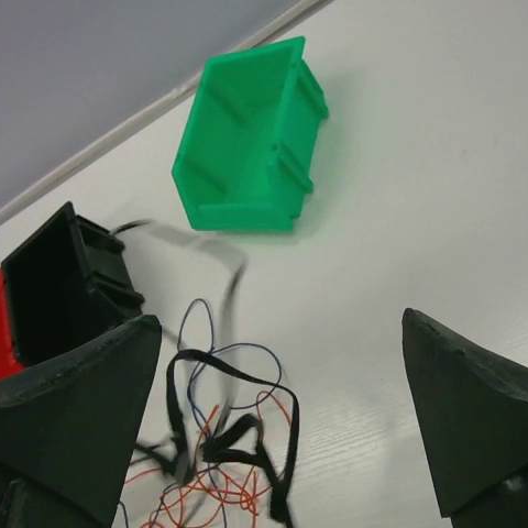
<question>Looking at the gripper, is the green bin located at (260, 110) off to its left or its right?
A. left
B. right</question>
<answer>A</answer>
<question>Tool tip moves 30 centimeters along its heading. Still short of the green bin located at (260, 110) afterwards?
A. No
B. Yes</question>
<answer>B</answer>
